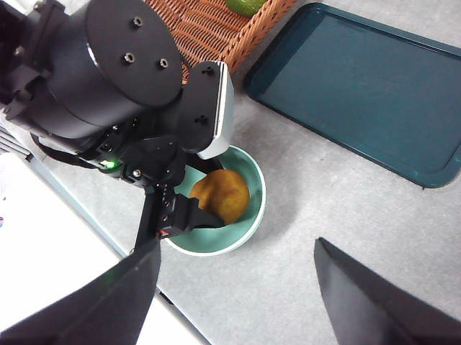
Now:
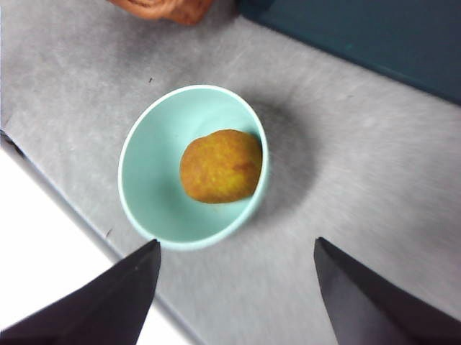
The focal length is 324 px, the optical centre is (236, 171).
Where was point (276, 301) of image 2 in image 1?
[263, 304]
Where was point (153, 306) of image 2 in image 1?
[165, 309]
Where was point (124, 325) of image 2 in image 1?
on the gripper
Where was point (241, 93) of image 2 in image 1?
[245, 149]
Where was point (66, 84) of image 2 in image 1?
hidden
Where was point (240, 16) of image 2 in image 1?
[246, 96]
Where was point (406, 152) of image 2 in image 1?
[358, 200]
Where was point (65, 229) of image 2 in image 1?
[93, 246]
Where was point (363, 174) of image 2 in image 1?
[329, 214]
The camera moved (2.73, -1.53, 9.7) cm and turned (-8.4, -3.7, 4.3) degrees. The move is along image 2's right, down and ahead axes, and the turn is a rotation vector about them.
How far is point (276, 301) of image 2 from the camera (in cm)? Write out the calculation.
In image 1: (263, 304)
Lens distortion: small
With the camera's turn undone = (263, 304) rotated by (8.4, 3.7, -4.3) degrees = (290, 249)
Disparity in y = 249 - 301 = -52 px
Pixels from centre = 249 - 171 = 78 px
Depth = (focal length * move down - pixels from centre * move ahead) / disparity = (324 * (-1.53) - 78 * 9.7) / (-52) = (-495.72 - 756.6) / (-52) = -1252.32 / (-52) = 24.1 cm
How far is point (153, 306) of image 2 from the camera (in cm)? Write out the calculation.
In image 1: (165, 309)
Lens distortion: small
With the camera's turn undone = (165, 309) rotated by (8.4, 3.7, -4.3) degrees = (198, 258)
Disparity in y = 258 - 306 = -48 px
Pixels from centre = 258 - 171 = 87 px
Depth = (focal length * move down - pixels from centre * move ahead) / disparity = (324 * (-1.53) - 87 * 9.7) / (-48) = (-495.72 - 843.9) / (-48) = -1339.62 / (-48) = 27.9 cm
